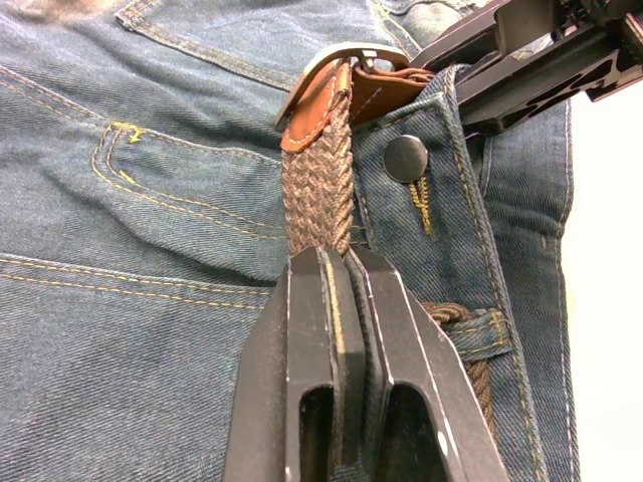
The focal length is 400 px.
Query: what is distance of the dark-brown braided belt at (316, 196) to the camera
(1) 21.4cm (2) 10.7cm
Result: 2
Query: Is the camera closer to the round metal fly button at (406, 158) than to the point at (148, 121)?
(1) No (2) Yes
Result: 2
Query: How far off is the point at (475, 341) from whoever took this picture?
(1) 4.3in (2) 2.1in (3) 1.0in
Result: 1
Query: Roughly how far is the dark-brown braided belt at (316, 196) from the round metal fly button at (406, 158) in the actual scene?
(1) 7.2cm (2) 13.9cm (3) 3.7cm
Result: 3
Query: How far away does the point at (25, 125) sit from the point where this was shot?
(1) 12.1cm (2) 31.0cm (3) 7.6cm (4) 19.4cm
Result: 4
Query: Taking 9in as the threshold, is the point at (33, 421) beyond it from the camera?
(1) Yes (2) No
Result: 2
